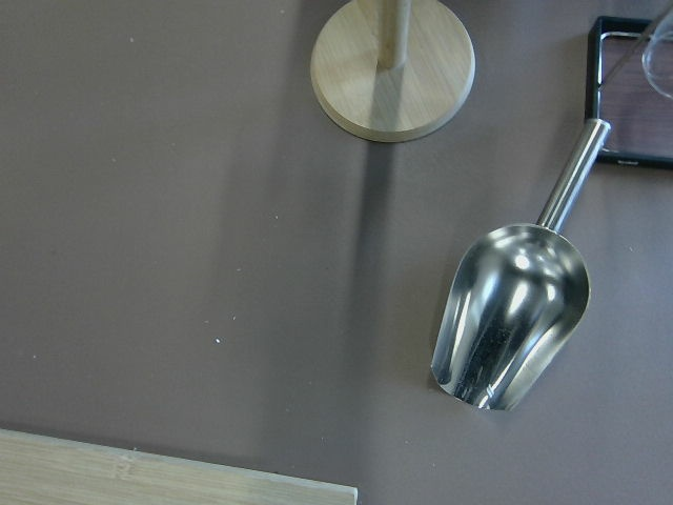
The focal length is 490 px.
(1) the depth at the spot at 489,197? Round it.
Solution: Estimated at 42 cm.
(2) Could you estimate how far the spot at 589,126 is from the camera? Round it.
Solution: The camera is 37 cm from the spot at 589,126.
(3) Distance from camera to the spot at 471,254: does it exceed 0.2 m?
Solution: Yes.
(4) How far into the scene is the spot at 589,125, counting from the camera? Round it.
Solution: It's roughly 37 cm from the lens.
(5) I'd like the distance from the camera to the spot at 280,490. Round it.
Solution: 38 cm.
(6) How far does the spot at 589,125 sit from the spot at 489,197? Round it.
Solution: Approximately 9 cm.
